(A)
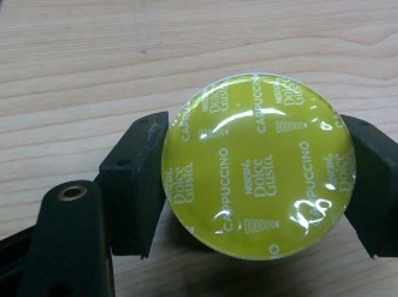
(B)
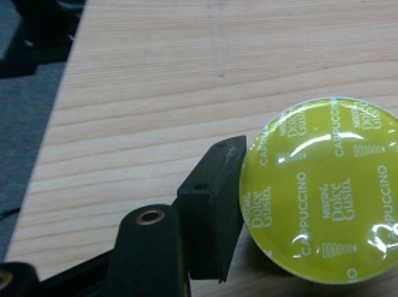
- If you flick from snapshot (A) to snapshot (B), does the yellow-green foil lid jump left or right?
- right
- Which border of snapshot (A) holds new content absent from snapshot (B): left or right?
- right
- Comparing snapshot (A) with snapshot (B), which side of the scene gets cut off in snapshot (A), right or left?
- left
